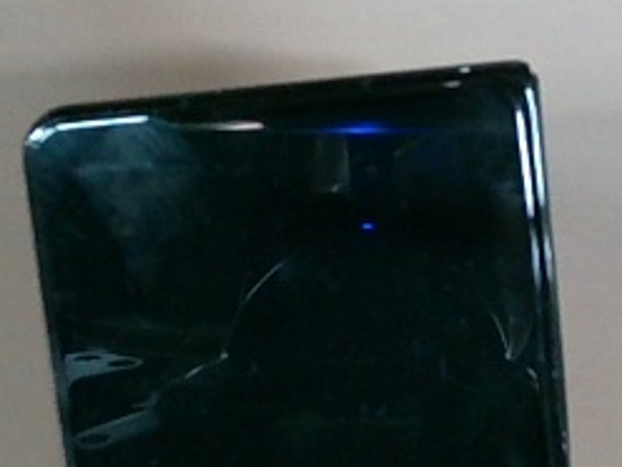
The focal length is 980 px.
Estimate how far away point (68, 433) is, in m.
0.136
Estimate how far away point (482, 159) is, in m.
0.129
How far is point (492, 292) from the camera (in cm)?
13.1
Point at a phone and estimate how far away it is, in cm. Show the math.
Position in the image: (302, 289)
Edges: (65, 446), (562, 404)
Size in pixels = √((562 − 65)² + (446 − 404)²) = 499 px
Real size ≈ 7.0 cm
Depth = focal length × real size ÷ size in pixels = 980 × 7.0 ÷ 499 = 13.7 cm
